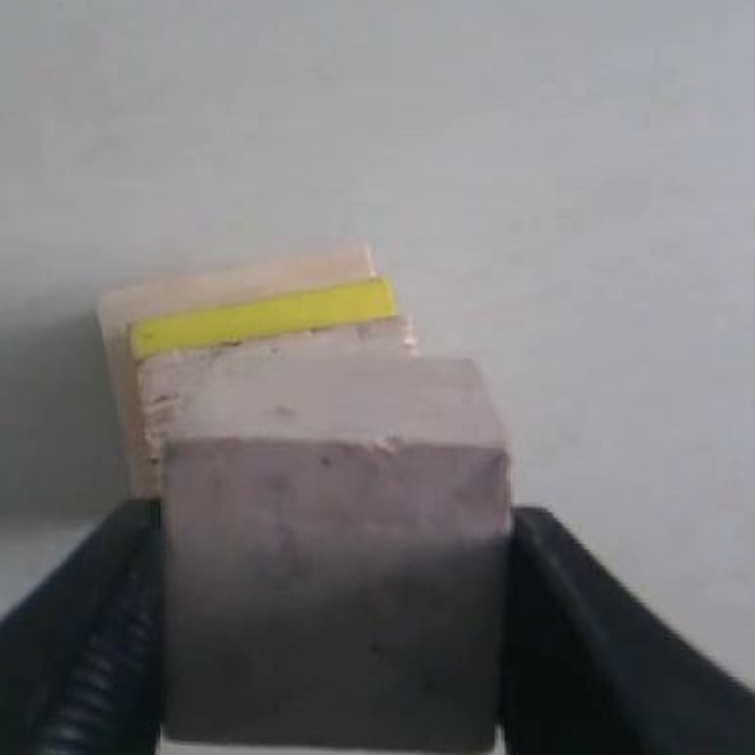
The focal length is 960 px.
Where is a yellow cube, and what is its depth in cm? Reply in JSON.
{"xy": [263, 315], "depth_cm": 22.0}
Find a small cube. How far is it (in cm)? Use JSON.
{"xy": [339, 558], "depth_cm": 10.5}
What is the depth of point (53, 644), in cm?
8.2
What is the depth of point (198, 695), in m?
0.075
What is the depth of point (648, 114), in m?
0.379
